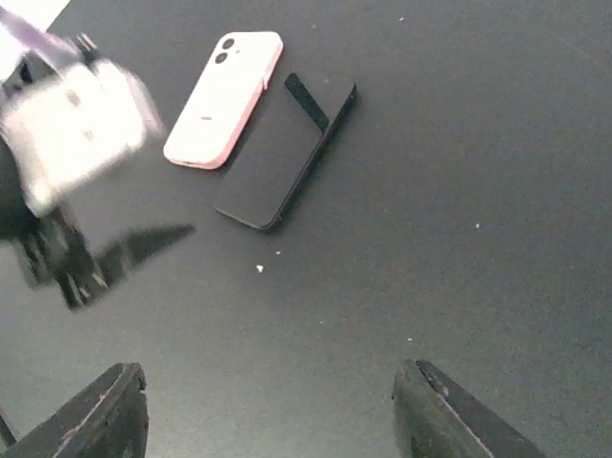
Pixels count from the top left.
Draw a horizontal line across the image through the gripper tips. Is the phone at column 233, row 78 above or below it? The phone at column 233, row 78 appears above the gripper tips in the image.
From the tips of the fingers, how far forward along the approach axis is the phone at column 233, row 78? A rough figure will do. Around 41 cm forward.
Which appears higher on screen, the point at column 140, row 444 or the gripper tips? In the picture, the gripper tips appear higher than the point at column 140, row 444.
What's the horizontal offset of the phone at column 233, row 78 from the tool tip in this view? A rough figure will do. Around 3 cm to the left.
